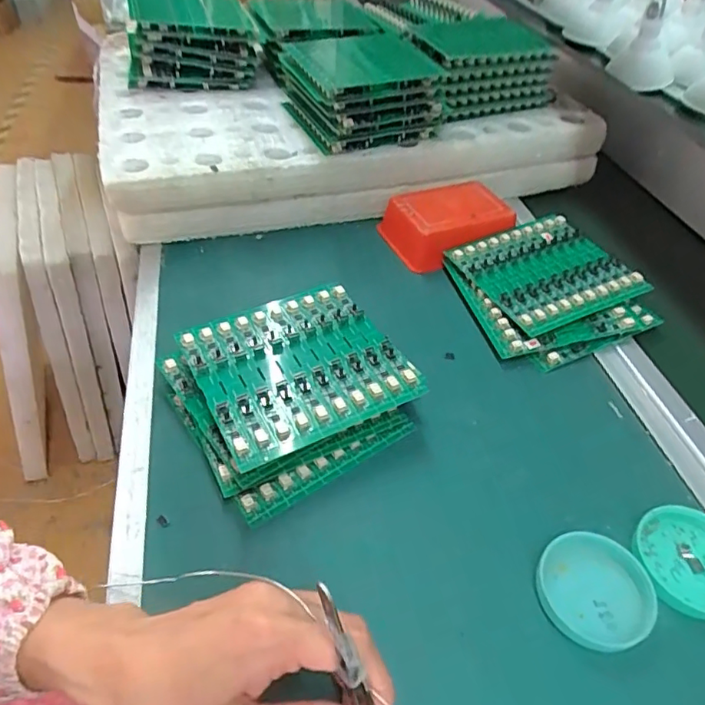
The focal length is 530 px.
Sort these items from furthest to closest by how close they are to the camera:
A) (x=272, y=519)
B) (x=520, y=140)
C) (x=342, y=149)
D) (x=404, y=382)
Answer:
(x=520, y=140)
(x=342, y=149)
(x=404, y=382)
(x=272, y=519)

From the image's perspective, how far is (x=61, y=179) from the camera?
102.2 cm

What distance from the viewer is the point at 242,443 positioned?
1.100 feet

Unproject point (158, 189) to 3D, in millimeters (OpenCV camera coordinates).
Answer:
(-185, -156, 509)

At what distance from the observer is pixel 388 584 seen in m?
0.325

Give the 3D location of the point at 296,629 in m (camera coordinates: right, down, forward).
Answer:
(-0.025, 0.121, 0.232)

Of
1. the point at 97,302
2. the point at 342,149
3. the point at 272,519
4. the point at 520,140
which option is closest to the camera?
the point at 272,519

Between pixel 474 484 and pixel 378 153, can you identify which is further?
pixel 378 153

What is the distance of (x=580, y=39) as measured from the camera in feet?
3.918

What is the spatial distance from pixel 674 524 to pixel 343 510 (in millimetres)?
217

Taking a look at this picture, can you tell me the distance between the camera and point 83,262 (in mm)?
896

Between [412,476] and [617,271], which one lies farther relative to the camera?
[617,271]

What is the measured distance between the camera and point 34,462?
118.6 centimetres

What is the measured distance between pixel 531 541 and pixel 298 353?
20.4 centimetres

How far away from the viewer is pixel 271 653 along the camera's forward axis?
0.742 ft

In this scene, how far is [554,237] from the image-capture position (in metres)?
0.542

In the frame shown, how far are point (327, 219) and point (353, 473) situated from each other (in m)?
0.328

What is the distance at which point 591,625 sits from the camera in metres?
0.308

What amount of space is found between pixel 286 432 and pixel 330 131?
36.7 cm

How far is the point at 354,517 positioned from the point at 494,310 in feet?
0.773

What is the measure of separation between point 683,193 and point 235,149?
52.1 centimetres

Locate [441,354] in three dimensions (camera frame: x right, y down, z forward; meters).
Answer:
(0.077, 0.002, 0.461)

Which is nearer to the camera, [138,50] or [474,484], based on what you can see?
[474,484]
